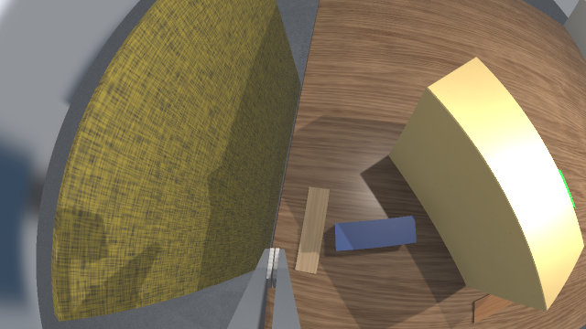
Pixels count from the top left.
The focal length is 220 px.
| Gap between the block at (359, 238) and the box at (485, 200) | 3.0 centimeters |
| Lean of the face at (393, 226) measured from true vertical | 90 deg |
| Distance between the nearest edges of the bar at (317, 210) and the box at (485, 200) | 8.8 centimeters |
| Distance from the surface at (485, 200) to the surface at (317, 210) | 18.4 centimeters |
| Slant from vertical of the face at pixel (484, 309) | 90 deg |
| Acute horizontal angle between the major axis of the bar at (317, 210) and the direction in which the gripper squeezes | 80 deg |
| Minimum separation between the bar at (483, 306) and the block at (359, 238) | 14.6 centimeters |
